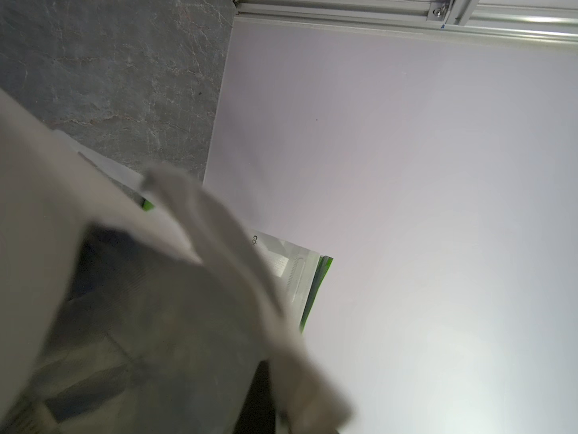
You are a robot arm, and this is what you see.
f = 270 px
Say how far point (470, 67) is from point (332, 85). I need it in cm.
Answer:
About 23.1 cm.
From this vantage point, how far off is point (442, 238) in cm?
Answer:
About 51.1 cm.
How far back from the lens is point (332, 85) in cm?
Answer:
About 53.5 cm.
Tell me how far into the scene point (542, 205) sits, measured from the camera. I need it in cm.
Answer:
About 47.0 cm.
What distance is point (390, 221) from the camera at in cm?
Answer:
About 53.1 cm.
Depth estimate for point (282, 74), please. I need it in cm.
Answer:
About 55.6 cm.
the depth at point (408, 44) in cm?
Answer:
About 49.7 cm.
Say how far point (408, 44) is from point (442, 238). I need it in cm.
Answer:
About 33.5 cm.
